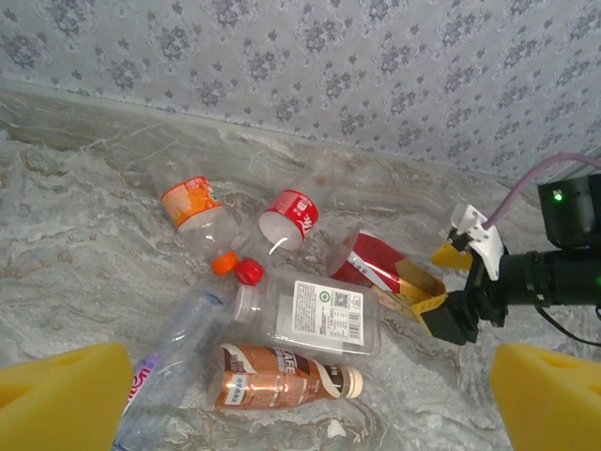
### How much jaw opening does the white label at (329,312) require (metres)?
approx. 0.055 meters

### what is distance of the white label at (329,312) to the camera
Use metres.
approx. 0.407 meters

